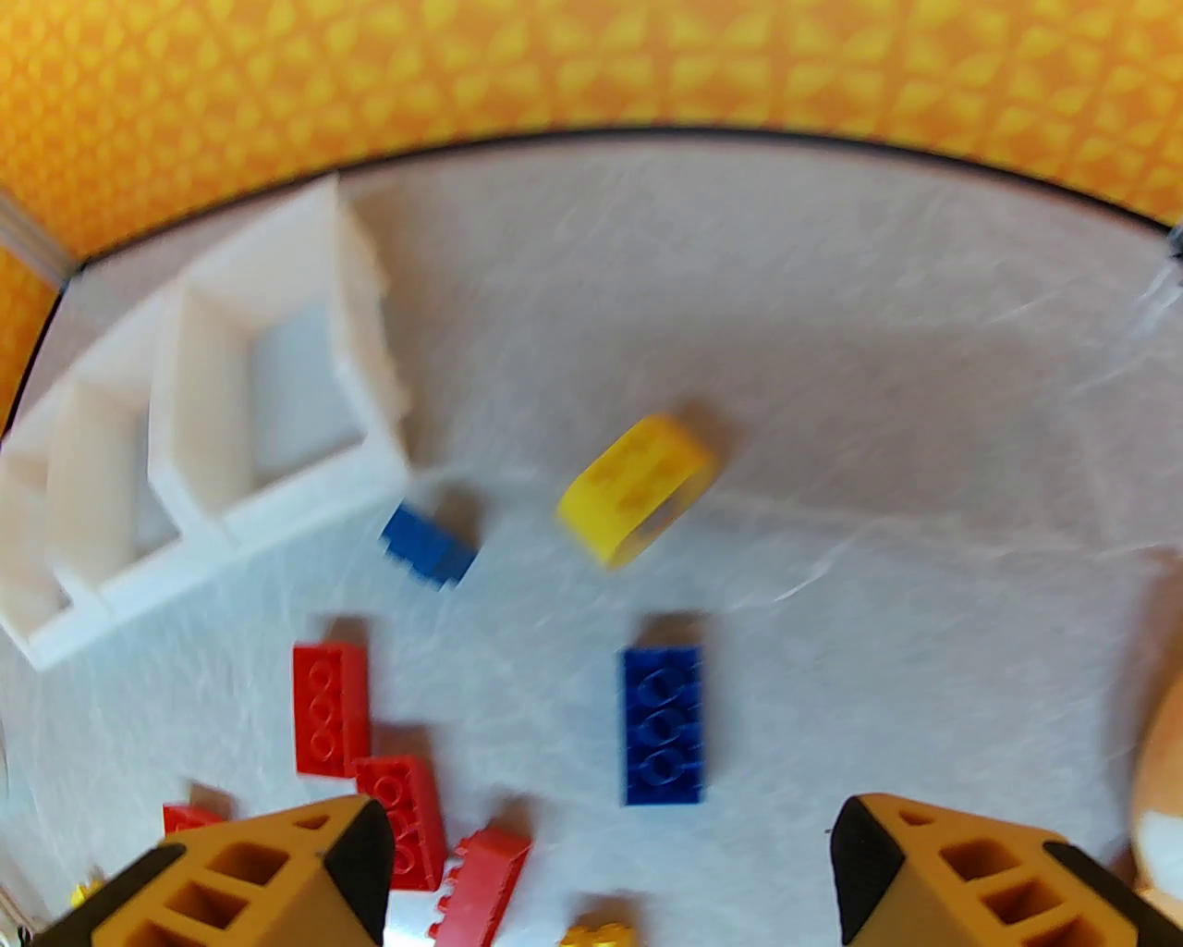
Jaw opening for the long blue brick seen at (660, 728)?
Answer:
0.032 m
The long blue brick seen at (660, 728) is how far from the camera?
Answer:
0.236 m
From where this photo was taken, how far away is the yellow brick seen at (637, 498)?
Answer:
0.244 m
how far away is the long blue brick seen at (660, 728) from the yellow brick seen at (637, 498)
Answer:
0.092 m
